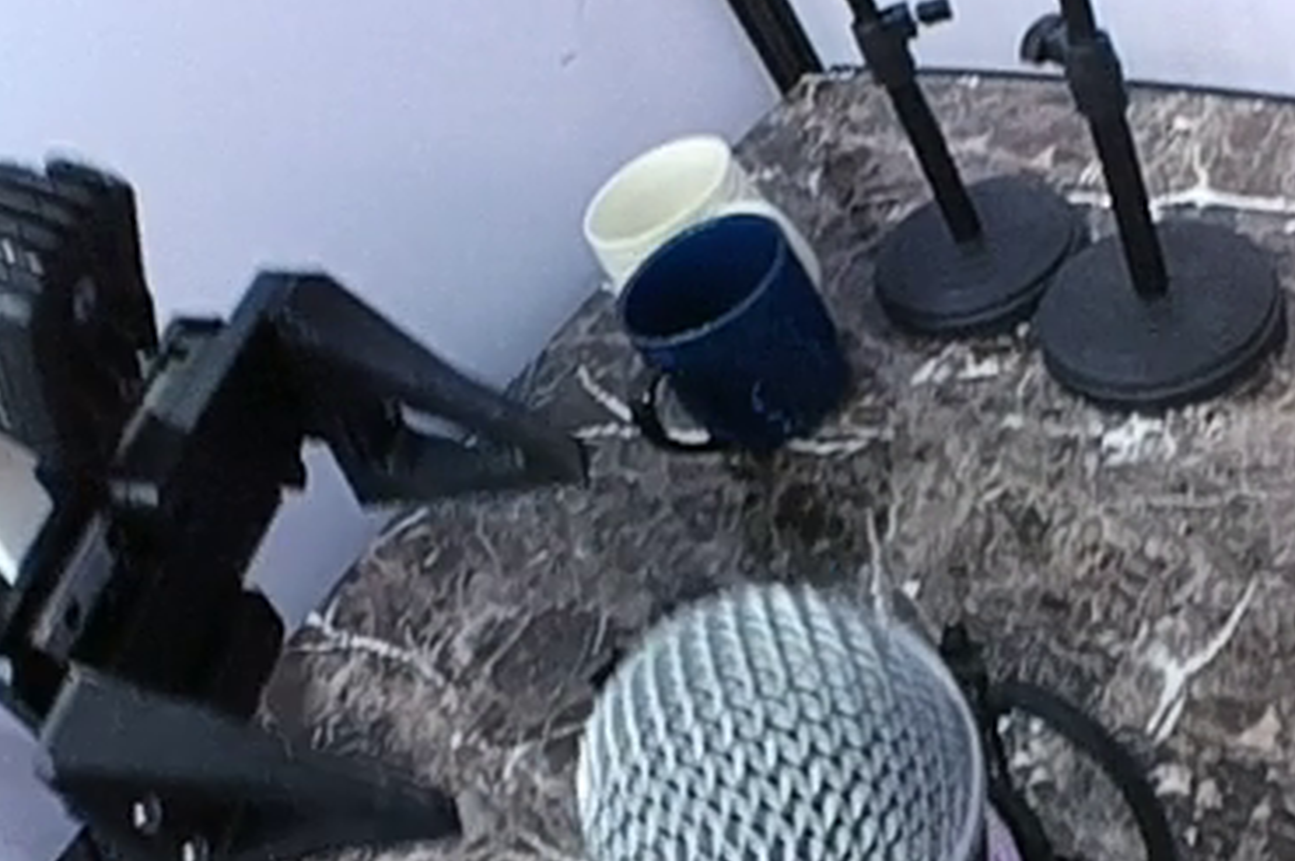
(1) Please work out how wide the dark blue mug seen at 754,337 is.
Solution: approximately 8.5cm
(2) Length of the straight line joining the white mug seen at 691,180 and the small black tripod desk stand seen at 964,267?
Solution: approximately 16.9cm
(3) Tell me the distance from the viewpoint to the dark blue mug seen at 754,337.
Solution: approximately 52.6cm
